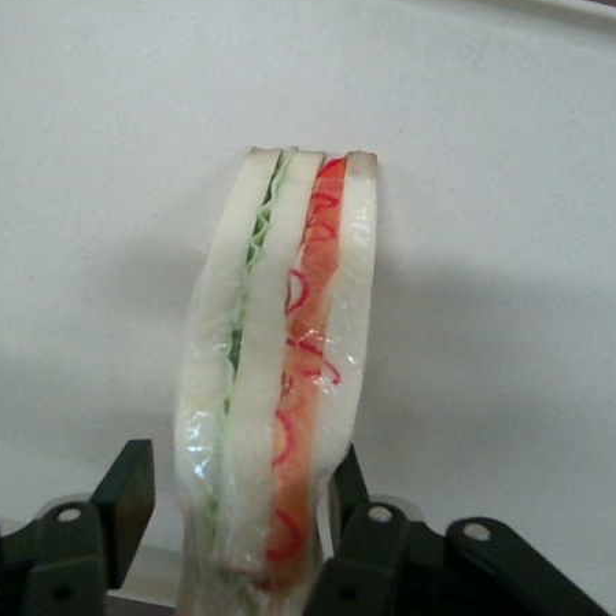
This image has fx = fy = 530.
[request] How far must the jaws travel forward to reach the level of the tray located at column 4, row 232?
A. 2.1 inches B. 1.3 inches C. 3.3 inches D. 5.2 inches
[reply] A. 2.1 inches
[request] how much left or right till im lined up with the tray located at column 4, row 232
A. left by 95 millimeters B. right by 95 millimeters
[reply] A. left by 95 millimeters
